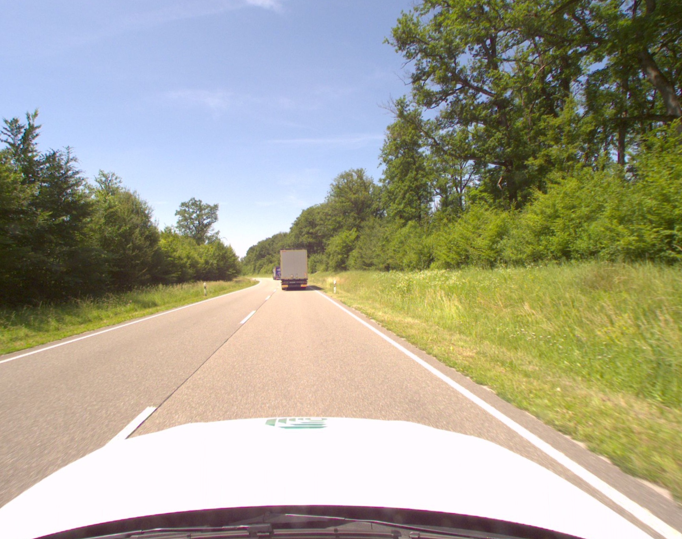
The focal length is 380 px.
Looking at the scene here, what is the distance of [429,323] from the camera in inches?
483

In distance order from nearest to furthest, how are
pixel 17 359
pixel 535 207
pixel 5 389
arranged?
pixel 5 389
pixel 17 359
pixel 535 207

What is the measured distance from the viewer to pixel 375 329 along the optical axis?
34.7 ft

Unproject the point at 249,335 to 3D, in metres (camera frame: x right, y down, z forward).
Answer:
(-2.31, 1.63, 9.26)

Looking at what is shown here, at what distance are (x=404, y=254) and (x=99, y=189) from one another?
24458mm

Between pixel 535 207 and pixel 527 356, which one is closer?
pixel 527 356

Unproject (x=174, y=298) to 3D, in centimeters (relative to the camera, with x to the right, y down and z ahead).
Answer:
(-1129, 191, 2447)

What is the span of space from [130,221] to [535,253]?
86.6 ft

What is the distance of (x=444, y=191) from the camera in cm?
8091

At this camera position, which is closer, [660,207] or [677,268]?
[677,268]

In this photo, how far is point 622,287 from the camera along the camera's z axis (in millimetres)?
9816

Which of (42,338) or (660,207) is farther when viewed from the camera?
(660,207)

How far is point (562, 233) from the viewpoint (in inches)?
592

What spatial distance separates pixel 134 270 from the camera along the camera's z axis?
2684 cm

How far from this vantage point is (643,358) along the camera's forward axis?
587cm

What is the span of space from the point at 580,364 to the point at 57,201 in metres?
22.7

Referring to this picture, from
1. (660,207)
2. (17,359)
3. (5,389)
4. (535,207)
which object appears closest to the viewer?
(5,389)

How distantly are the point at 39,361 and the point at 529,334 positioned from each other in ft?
33.1

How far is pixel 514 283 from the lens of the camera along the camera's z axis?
14059mm

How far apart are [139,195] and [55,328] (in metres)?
22.2

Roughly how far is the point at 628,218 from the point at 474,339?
6444 millimetres

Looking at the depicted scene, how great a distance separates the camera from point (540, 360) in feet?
23.7

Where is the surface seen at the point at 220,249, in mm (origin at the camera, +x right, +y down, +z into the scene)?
(-23056, -3762, 69865)
